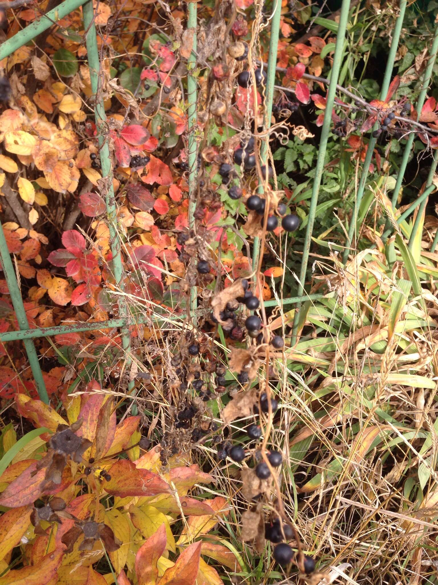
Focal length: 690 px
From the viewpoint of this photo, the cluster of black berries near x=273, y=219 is 56.1 cm away.
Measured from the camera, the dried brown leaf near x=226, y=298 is 57.0 cm away.
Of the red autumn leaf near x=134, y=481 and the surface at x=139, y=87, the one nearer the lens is the red autumn leaf near x=134, y=481.
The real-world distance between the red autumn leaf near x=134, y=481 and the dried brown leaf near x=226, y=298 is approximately 23.9 cm.
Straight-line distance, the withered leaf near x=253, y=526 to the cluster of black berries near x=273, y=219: 24.0 cm.
